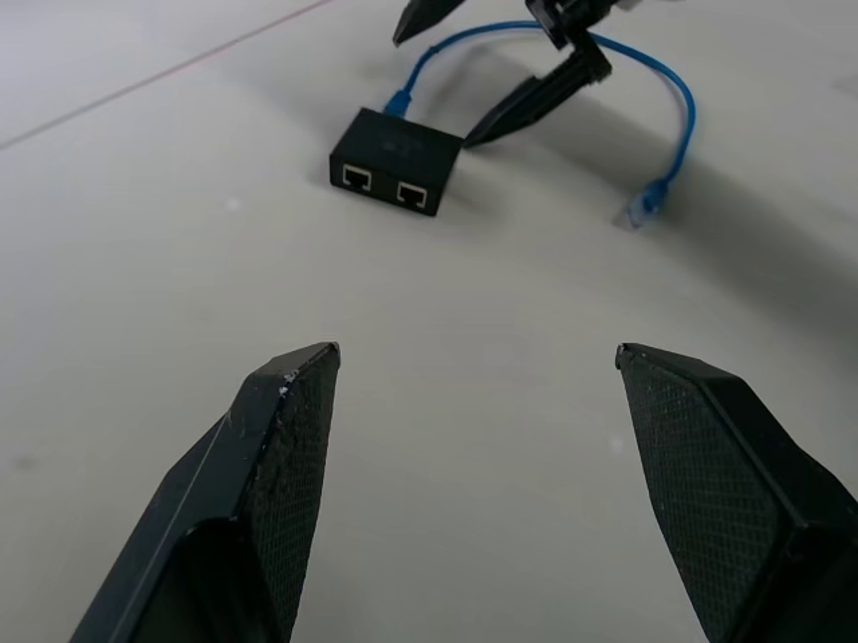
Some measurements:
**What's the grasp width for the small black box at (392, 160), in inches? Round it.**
2 in, roughly.

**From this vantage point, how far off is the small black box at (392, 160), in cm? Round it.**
Looks like 24 cm.

